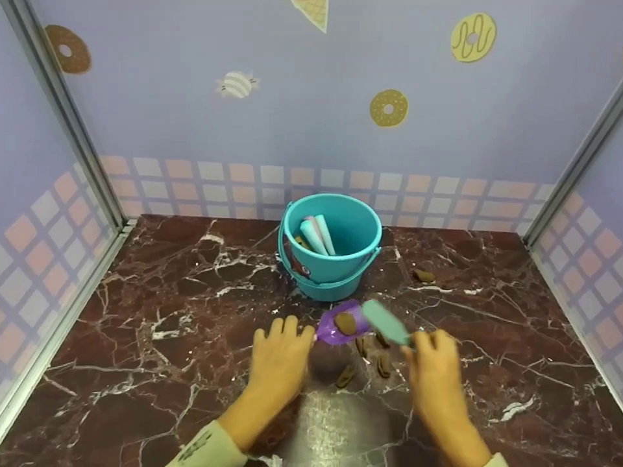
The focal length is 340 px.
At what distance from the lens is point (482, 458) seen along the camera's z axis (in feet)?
1.36

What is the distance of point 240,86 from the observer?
75.7 cm

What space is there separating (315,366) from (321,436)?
125mm

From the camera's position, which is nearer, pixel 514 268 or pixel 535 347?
pixel 535 347

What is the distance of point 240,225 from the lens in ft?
3.20

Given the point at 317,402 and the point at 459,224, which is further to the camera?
the point at 459,224

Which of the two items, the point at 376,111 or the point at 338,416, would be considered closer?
the point at 338,416

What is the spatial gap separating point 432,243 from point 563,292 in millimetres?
374

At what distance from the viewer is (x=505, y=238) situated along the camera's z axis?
97.8 cm

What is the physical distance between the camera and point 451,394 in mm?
453

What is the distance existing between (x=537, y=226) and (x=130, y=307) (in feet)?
3.62

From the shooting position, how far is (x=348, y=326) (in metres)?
0.61

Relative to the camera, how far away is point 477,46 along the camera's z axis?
0.68 meters

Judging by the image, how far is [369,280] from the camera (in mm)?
846

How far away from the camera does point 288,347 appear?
51.7 cm

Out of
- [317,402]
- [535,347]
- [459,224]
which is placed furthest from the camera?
[459,224]

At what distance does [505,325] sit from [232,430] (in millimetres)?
638

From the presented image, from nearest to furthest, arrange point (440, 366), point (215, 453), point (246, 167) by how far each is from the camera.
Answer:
1. point (215, 453)
2. point (440, 366)
3. point (246, 167)

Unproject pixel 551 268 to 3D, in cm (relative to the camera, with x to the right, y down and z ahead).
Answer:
(69.3, 10.0, 92.8)

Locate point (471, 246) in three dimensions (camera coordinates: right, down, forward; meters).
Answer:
(0.461, 0.037, 0.946)

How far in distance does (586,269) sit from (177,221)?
1.08 m

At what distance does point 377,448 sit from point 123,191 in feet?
2.85

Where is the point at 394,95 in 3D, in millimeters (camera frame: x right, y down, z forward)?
(186, -308, 755)
